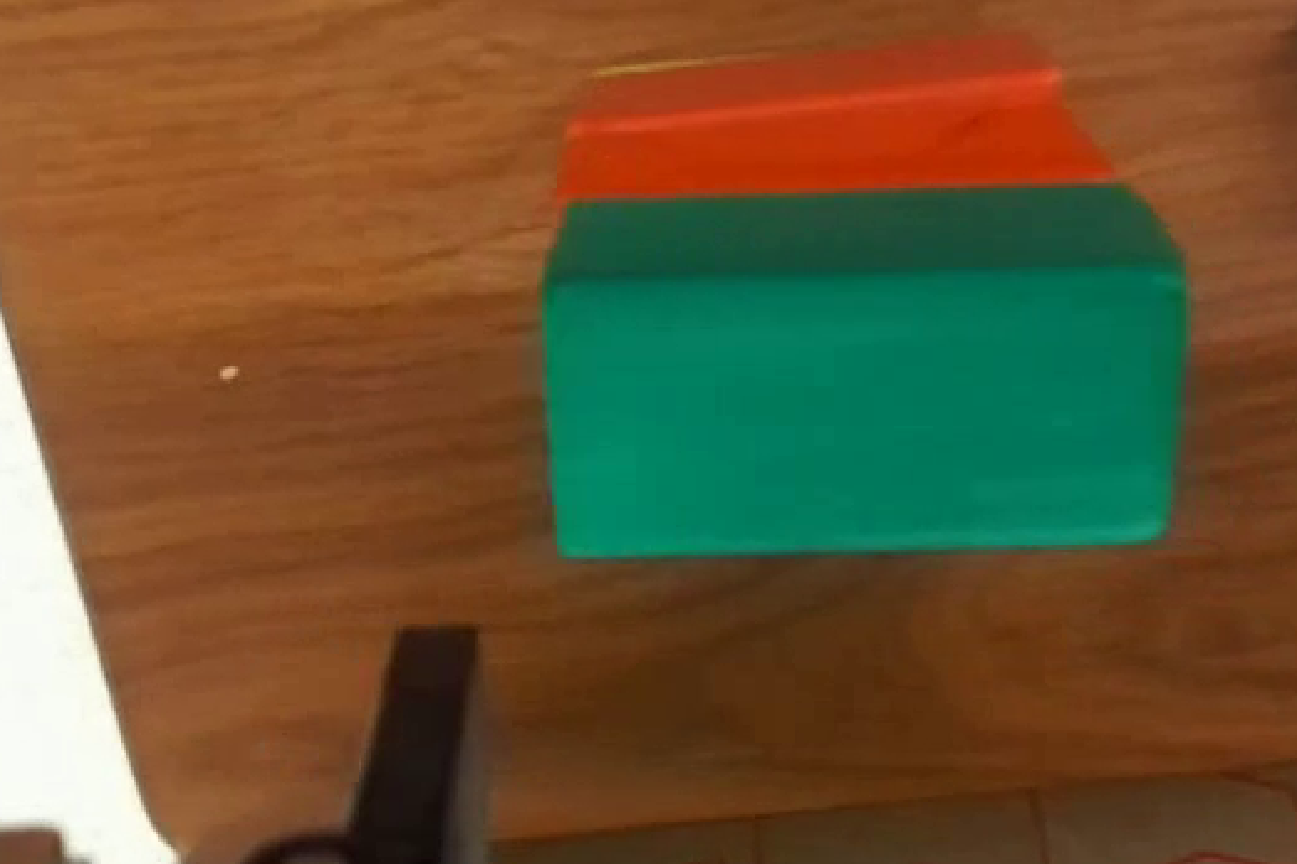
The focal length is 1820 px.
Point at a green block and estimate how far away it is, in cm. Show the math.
Pixel: (857, 370)
Opposite edges: (545, 382), (1180, 361)
Size in the image = sqrt((1180 - 545)**2 + (382 - 361)**2) = 635 px
Real size ~ 6.1 cm
Distance = focal length * real size / size in the image = 1820 * 6.1 / 635 = 17.5 cm
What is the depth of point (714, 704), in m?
0.32
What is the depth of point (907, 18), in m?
0.27
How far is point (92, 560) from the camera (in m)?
0.32
